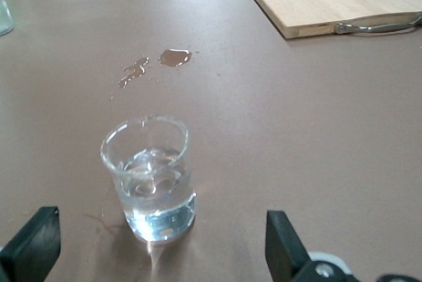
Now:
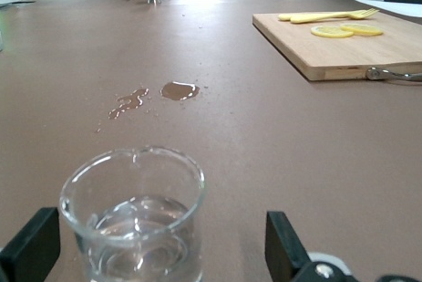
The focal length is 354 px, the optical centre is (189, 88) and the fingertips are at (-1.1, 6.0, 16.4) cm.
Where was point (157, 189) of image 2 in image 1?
[160, 142]
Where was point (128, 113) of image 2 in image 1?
[134, 81]
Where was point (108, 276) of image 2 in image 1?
[135, 197]
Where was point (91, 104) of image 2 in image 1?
[102, 75]
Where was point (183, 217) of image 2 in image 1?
[177, 158]
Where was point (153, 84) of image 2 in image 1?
[152, 52]
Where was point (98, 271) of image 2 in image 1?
[128, 194]
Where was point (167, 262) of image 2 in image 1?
[170, 186]
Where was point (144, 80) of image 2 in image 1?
[144, 49]
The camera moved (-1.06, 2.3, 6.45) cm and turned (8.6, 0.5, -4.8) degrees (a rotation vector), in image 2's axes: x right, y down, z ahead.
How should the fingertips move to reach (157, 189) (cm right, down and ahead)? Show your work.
Match in image 1: (160, 142)
Lens distortion: small
Corrected for the turn = (160, 142) rotated by (-8.6, -0.5, 4.8) degrees = (149, 195)
Shift in x = 149 - 157 = -8 px, too small to triangulate
Depth ≈ 21.0 cm
Right of the camera = (x - centre x) * depth / focal length = (157 - 189) * 21.0 / 354 = -1.9 cm
Down from the camera = (y - centre y) * depth / focal length = (189 - 88) * 21.0 / 354 = 6.0 cm
Offset = (right, down, depth) - fingertips = (-1.9, 6.0, 21.0) - (-1.1, 6.0, 16.4) = (-0.8, 0.0, 4.6) cm
Between the fingers? no
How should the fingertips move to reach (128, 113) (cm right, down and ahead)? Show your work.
Match in image 1: (134, 81)
Lens distortion: small
Corrected for the turn = (134, 81) rotated by (-8.6, -0.5, 4.8) degrees = (129, 130)
Shift in y = 130 - 113 = 17 px
Pixels from centre = 130 - 88 = 42 px
Depth = (focal length * move down - pixels from centre * move ahead) / shift = (354 * 2.3 - 42 * 6.45) / 17 = (814.2 - 270.9) / 17 = 543.3 / 17 = 32.0 cm
Right of the camera = (x - centre x) * depth / focal length = (128 - 189) * 32.0 / 354 = -5.5 cm
Down from the camera = (y - centre y) * depth / focal length = (113 - 88) * 32.0 / 354 = 2.3 cm
Offset = (right, down, depth) - fingertips = (-5.5, 2.3, 32.0) - (-1.1, 6.0, 16.4) = (-4.4, -3.7, 15.6) cm
Between the fingers? no
